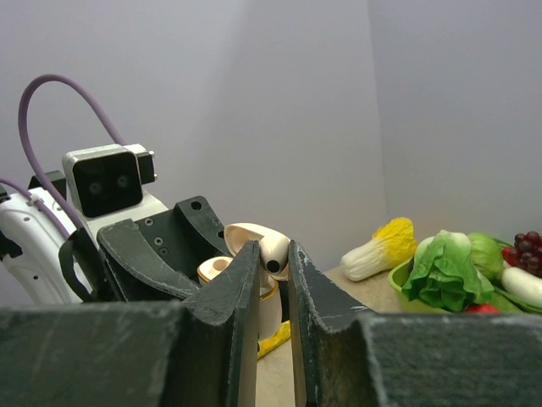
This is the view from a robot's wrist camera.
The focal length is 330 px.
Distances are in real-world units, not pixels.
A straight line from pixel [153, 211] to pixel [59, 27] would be 59.6 centimeters long.
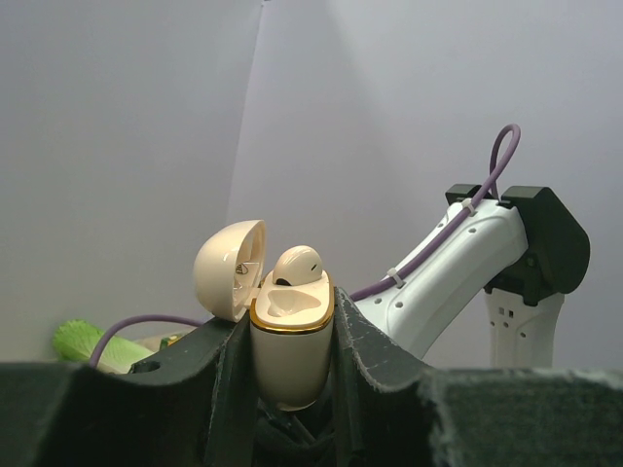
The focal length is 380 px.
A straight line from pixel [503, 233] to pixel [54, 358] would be 79.8 centimeters long.
